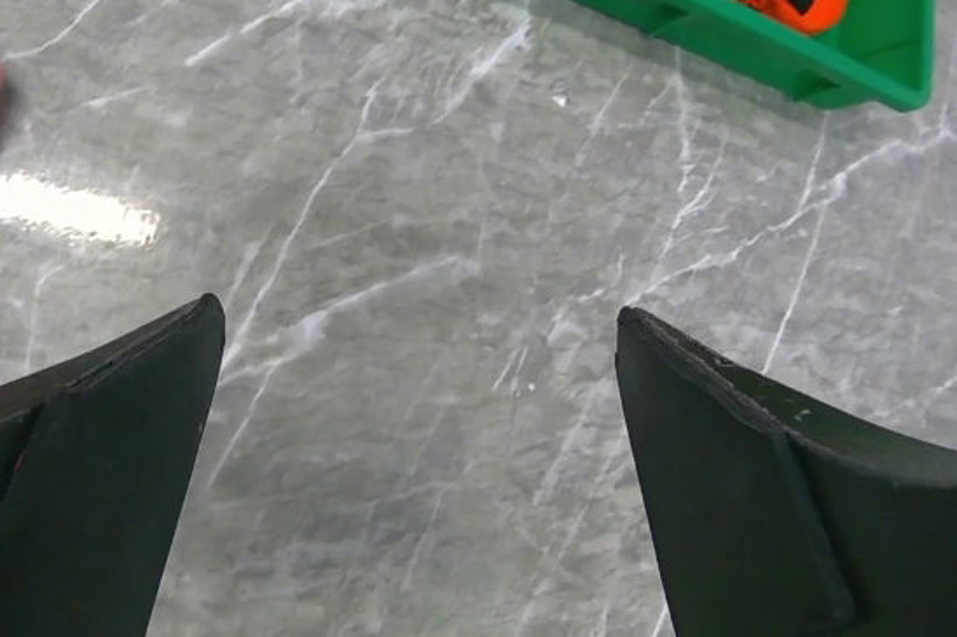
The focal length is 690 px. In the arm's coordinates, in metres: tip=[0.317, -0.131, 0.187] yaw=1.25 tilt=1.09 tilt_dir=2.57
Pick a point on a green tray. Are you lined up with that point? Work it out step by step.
Green tray: pixel (895, 60)
Spot straight below the gripper: (260, 329)
Error right in the picture ≈ 0.383 m
Error up in the picture ≈ 0.181 m
Picture right, in the arm's axes = (cos(yaw), sin(yaw)) = (cos(1.25), sin(1.25)) = (0.315, 0.949)
Picture up, in the arm's axes = (-sin(yaw), cos(yaw)) = (-0.949, 0.315)
Move = error right × picture right + error up × picture up = 0.383 × (0.315, 0.949) + 0.181 × (-0.949, 0.315) = (-0.051, 0.420) m
New position = tip + move = (0.317, -0.131) + (-0.051, 0.420) = (0.266, 0.289) m
Length of the move = √((-0.051)² + 0.420²) = 0.423 m
Lined up (within 0.02 m)? 0.423 ≥ 0.02, so no
